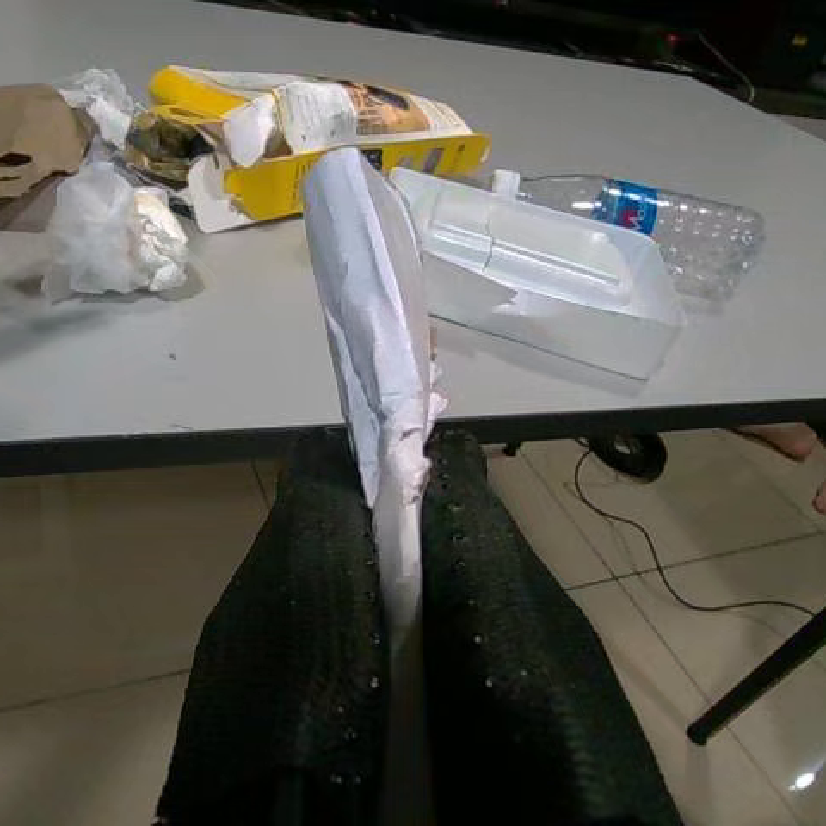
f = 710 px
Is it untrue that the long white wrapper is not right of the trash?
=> Yes.
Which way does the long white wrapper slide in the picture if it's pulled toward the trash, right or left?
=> Left.
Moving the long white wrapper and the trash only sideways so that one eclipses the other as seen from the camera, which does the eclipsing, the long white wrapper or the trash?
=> The long white wrapper.
